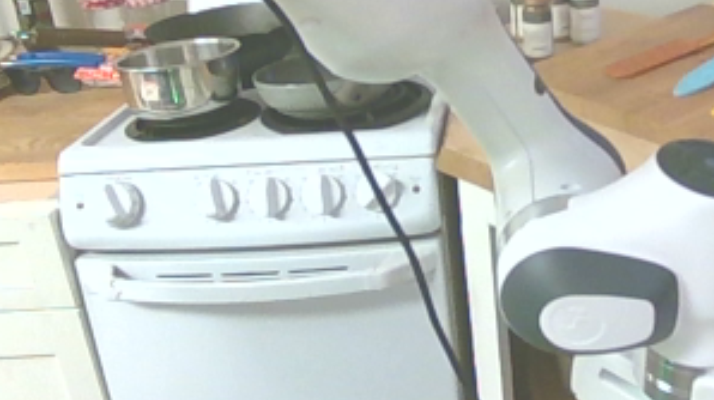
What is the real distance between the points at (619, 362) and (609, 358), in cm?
0.9
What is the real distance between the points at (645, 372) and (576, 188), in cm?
13.8
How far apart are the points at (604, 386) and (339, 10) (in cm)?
39.0
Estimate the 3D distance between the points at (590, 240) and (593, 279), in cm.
2.4
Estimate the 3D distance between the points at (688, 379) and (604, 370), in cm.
10.8
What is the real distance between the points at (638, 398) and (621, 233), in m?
0.188
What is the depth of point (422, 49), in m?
0.487
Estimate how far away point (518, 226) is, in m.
0.597
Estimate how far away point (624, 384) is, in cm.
69.8
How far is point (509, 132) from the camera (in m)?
0.647
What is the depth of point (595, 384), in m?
0.718
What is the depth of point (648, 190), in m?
0.564
